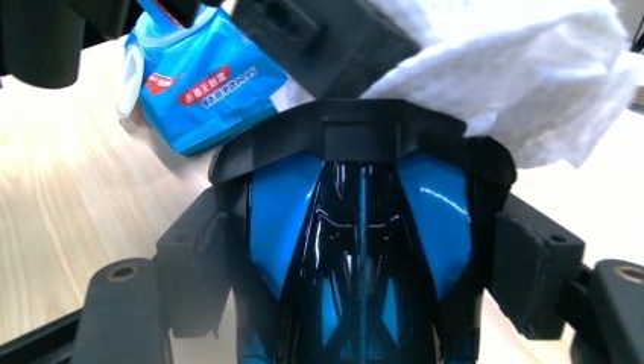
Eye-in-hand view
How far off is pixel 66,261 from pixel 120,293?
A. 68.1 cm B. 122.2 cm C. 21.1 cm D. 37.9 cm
C. 21.1 cm
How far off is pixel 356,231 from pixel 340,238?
0.4 cm
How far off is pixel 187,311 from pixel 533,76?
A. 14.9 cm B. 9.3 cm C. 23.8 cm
B. 9.3 cm
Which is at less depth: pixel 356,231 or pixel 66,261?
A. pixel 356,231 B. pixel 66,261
A. pixel 356,231
